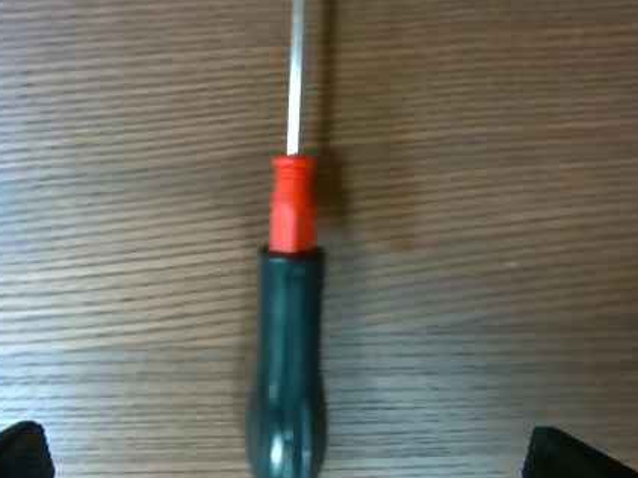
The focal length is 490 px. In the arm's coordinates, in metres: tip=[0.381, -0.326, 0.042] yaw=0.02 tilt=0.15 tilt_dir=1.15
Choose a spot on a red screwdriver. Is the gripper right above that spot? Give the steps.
Red screwdriver: at (288, 407)
Spot straight below the gripper: (280, 364)
Gap right in the image: about 0.002 m
Gap up in the image: about -0.012 m
Image right, in the arm's axes = (cos(yaw), sin(yaw)) = (cos(0.02), sin(0.02)) = (1.000, 0.020)
Image up, in the arm's axes = (-sin(yaw), cos(yaw)) = (-0.020, 1.000)
Move = gap right * image right + gap up * image up = 0.002 * (1.000, 0.020) + (-0.012) * (-0.020, 1.000) = (0.002, -0.012) m
Target = tip + move = (0.381, -0.326) + (0.002, -0.012) = (0.383, -0.338) m
Distance to move = sqrt(0.002^2 + (-0.012)^2) = 0.012 m
Lined up (within 0.02 m)? 0.012 < 0.02, so yes
